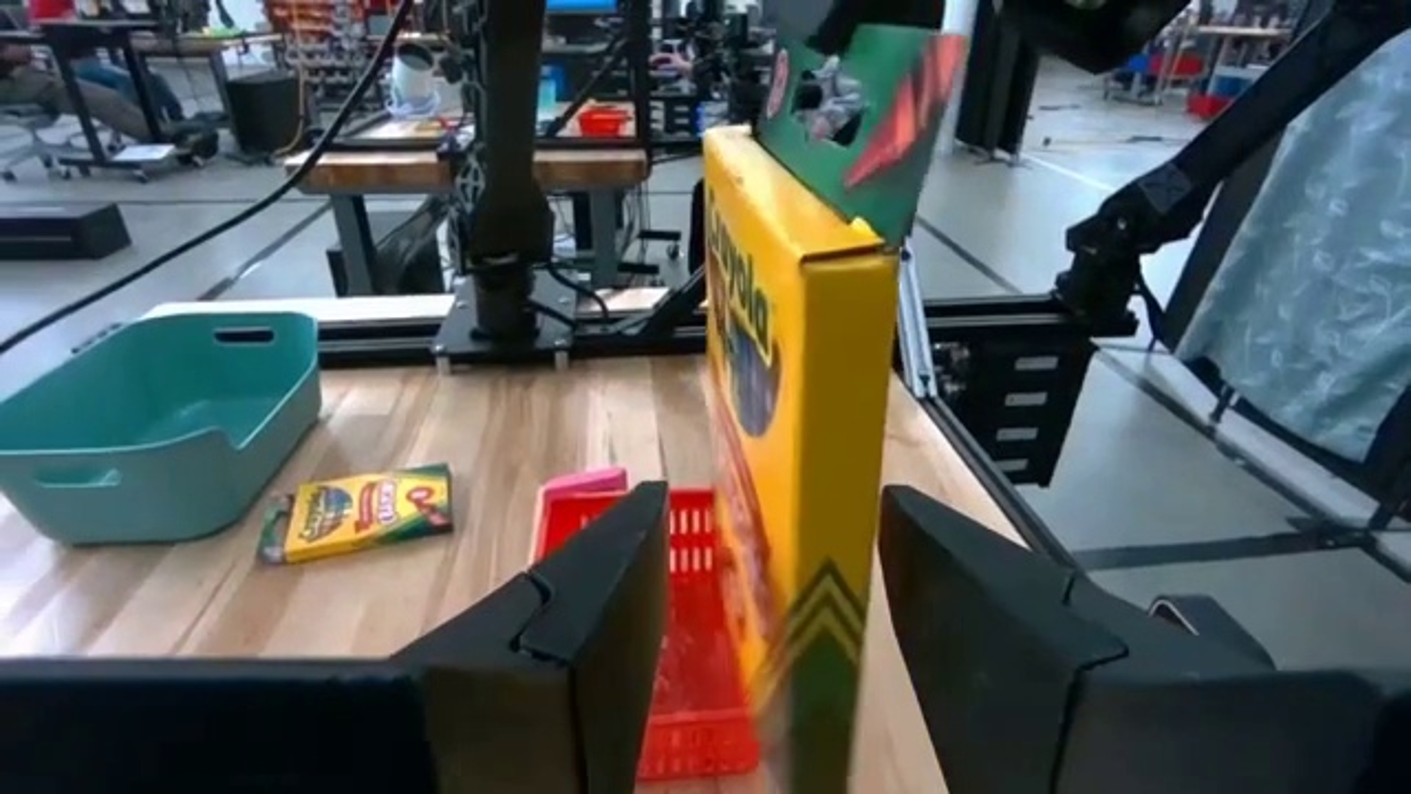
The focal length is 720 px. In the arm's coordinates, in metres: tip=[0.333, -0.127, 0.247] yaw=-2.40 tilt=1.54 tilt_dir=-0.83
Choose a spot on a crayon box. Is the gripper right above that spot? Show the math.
Crayon box: at (805, 398)
Where the gripper would land: (776, 526)
Gap right in the image ≈ -0.001 m
Gap up in the image ≈ -0.022 m (as if seen from straight overhead; perspective puts the point's pixel above the landing spot)
Image right, in the arm's axes = (cos(yaw), sin(yaw)) = (cos(-2.40), sin(-2.40)) = (-0.737, -0.675)
Image up, in the arm's axes = (-sin(yaw), cos(yaw)) = (0.675, -0.737)
Move = gap right * image right + gap up * image up = -0.001 * (-0.737, -0.675) + (-0.022) * (0.675, -0.737) = (-0.014, 0.017) m
Goal = tip + move = (0.333, -0.127) + (-0.014, 0.017) = (0.319, -0.110) m
Length of the move = sqrt((-0.014)^2 + 0.017^2) = 0.022 m
Lined up (within 0.02 m)? 0.022 >= 0.02, so no
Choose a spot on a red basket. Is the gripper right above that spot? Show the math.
Red basket: at (695, 640)
Where the gripper would land: (776, 526)
Gap right in the image ≈ -0.007 m
Gap up in the image ≈ 0.235 m (as if seen from straight overhead; perspective puts the point's pixel below the landing spot)
Image right, in the arm's axes = (cos(yaw), sin(yaw)) = (cos(-2.40), sin(-2.40)) = (-0.737, -0.675)
Image up, in the arm's axes = (-sin(yaw), cos(yaw)) = (0.675, -0.737)
Move = gap right * image right + gap up * image up = -0.007 * (-0.737, -0.675) + 0.235 * (0.675, -0.737) = (0.164, -0.168) m
Goal = tip + move = (0.333, -0.127) + (0.164, -0.168) = (0.497, -0.295) m
Length of the move = sqrt(0.164^2 + (-0.168)^2) = 0.235 m
Lined up (within 0.02 m)? 0.235 >= 0.02, so no
